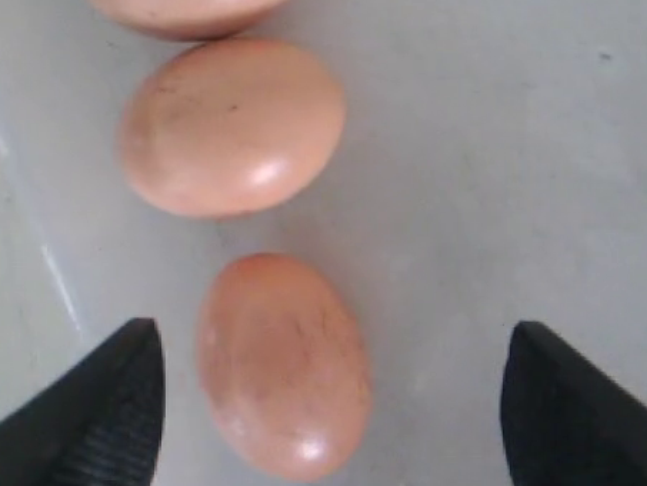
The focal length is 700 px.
**Compute the depth of the spot at (406, 310) in camera coordinates. Report lengths in inches.**
8.1 inches

**Compute the depth of the spot at (76, 356) in camera coordinates. Report lengths in inches.**
9.2 inches

**Compute the depth of the spot at (76, 216) in camera coordinates. Report lengths in inches.**
8.7 inches

